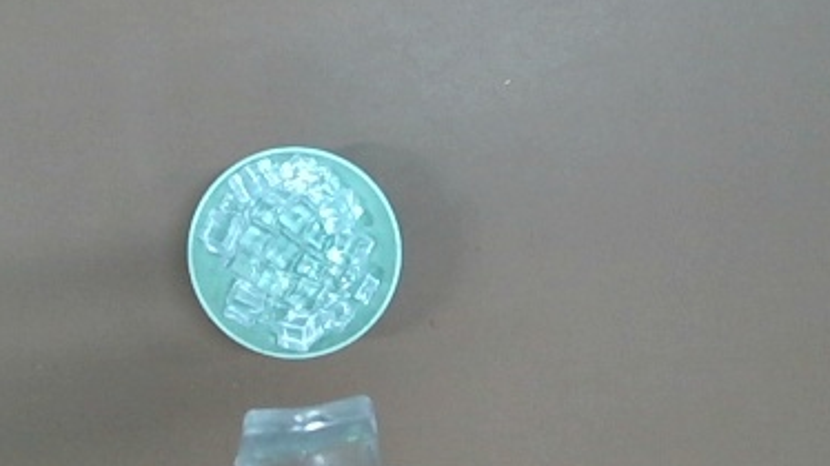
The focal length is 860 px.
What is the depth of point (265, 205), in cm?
55.5
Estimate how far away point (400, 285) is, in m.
0.597
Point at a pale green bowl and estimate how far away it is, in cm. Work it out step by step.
Pixel: (203, 251)
Opposite edges: (187, 252), (400, 252)
Span in the image = 400 - 187 = 213 px
Actual span ≈ 13.5 cm
Depth = focal length × actual span / span in the image = 860 × 13.5 / 213 = 54.5 cm
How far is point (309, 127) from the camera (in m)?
0.585
